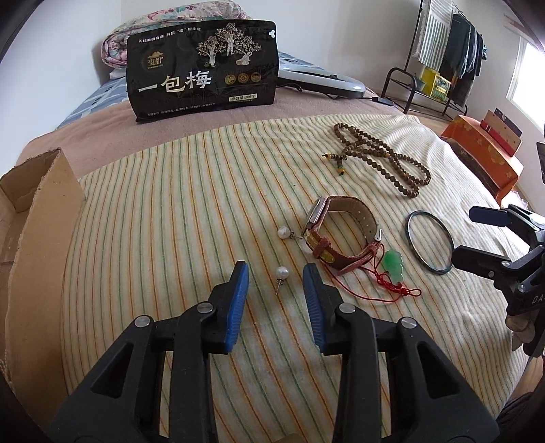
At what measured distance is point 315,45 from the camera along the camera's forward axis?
4.073 ft

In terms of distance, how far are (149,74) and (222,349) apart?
1.098ft

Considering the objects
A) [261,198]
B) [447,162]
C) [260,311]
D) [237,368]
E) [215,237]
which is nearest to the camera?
[237,368]

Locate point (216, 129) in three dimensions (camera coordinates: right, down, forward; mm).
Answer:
(-69, -103, 232)

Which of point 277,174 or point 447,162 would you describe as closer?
point 277,174

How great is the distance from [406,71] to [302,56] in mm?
983

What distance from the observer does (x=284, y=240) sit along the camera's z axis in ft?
0.488

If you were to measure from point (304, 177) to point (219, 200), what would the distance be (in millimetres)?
81

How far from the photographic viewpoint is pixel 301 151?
222 millimetres

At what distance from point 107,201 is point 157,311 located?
0.124m

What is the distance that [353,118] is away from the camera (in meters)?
0.307

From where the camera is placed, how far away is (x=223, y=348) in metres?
0.060

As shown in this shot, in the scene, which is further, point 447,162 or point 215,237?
point 447,162

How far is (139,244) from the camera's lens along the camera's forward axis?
0.133 m

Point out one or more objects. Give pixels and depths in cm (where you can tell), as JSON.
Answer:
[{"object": "cardboard box", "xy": [30, 218]}, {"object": "dark bangle", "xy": [430, 241]}, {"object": "black snack bag", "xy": [201, 71], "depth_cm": 24.4}, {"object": "red-strap watch", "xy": [340, 232], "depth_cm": 15.8}, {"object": "wooden bead necklace", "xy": [381, 159]}, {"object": "clothes rack", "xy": [442, 61]}]

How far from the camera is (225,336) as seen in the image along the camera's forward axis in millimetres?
63

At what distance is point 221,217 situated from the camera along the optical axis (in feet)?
0.511

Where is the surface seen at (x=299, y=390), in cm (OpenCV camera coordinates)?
(1.5, 9.7, 8.6)
